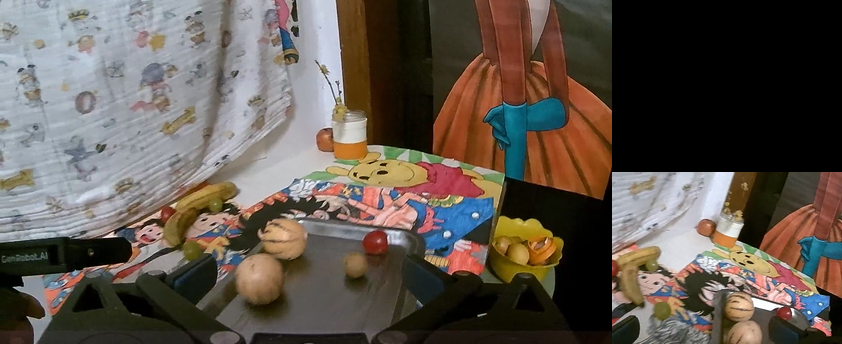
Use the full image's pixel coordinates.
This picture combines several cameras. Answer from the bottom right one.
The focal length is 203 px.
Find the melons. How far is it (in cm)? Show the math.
Position in the image: (739, 306)
Edges: (724, 306), (753, 306)
Size in the image = 753 - 724 = 29 px
True size ≈ 4.9 cm
Depth = focal length * true size / size in the image = 203 * 4.9 / 29 = 34.3 cm
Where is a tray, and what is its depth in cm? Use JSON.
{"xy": [716, 333], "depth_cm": 28.5}
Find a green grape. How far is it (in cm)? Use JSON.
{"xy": [662, 310], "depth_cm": 29.1}
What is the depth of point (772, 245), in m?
0.921
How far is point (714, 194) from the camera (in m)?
0.727
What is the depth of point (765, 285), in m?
0.483
